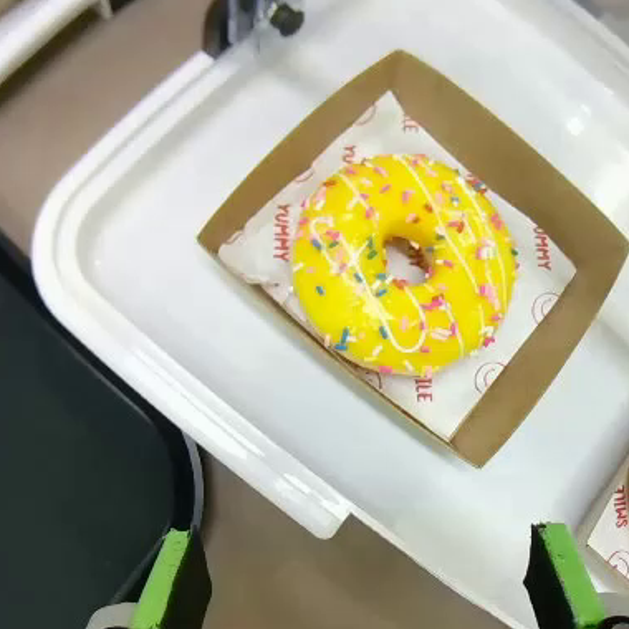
Looking at the yellow donut, how wide is it, in cm? 9 cm wide.
depth of the yellow donut
Measure in cm. That's 23 cm.
